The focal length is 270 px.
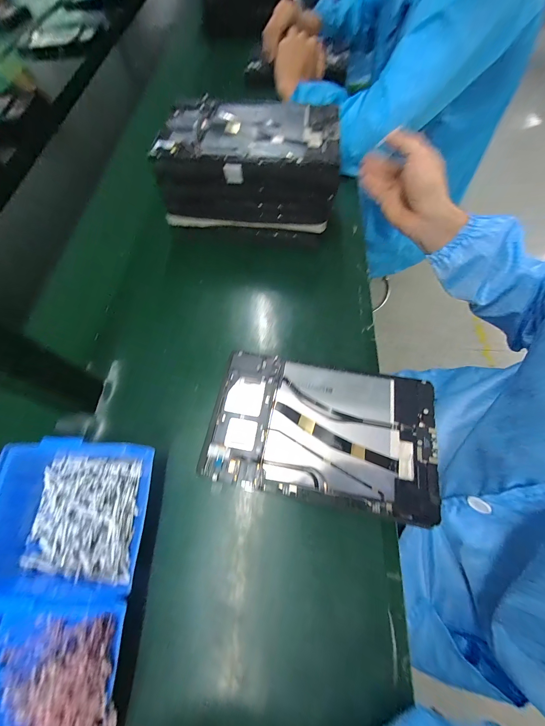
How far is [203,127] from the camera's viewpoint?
37.1cm

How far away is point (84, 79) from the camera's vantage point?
2.646 feet

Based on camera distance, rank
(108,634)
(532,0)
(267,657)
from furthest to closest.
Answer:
(532,0) > (267,657) > (108,634)

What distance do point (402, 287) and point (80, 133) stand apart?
132.3 centimetres

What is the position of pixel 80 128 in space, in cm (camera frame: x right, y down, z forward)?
(-62.7, -77.0, 88.7)

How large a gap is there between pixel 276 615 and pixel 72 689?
0.162 m

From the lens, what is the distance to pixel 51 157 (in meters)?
0.871

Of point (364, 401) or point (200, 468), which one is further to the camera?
point (364, 401)

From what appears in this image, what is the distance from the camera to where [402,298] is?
123.4cm

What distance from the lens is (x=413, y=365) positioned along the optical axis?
4.010ft

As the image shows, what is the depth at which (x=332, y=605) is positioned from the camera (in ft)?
0.859

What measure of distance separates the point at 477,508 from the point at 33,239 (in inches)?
50.79

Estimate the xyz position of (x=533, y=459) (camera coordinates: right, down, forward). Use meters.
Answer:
(0.218, 0.081, 0.232)

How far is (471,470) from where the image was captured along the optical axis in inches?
11.78

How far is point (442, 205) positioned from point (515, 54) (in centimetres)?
43.6

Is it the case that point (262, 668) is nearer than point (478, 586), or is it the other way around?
point (262, 668)

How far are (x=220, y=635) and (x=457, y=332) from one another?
1284mm

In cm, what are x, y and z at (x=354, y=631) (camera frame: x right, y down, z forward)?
(7.5, 24.6, 25.2)

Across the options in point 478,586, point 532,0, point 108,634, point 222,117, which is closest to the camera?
point 108,634

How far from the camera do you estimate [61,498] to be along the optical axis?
0.290m

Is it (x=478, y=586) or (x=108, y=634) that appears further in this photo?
(x=478, y=586)

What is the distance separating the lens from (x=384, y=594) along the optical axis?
0.263 meters

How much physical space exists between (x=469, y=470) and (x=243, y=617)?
27.5 centimetres
